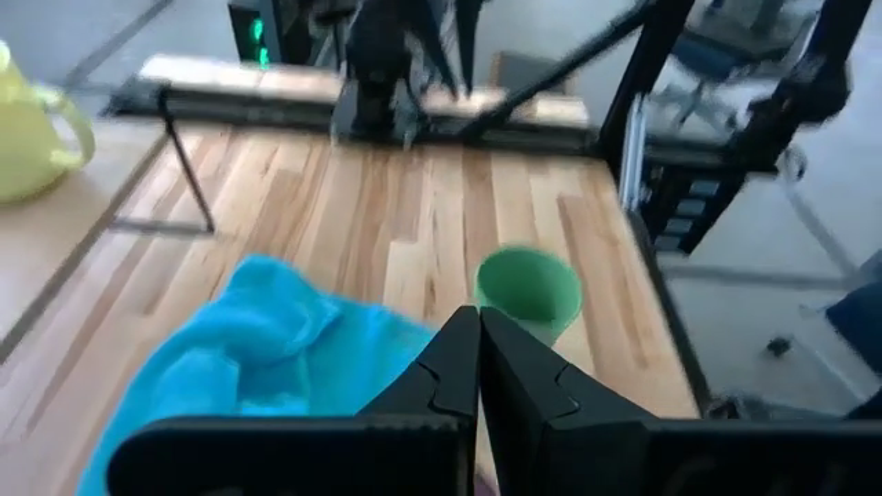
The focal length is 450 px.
Does moving the blue cloth at (285, 350) to the image centre require decreasing its x-coordinate?
Answer:
no
Suppose a half-photo thumbnail must exclude the part of the blue cloth at (285, 350). Which half, left or right, should it show?
Answer:
right
If this image were rotated 180 degrees, which side of the mug at (37, 159) would the gripper be on, right or left?
Answer:
left
Suppose someone pokes the mug at (37, 159) so it slides left in the picture; does it go toward the centre or away from the centre of the frame?
Answer:
away from the centre
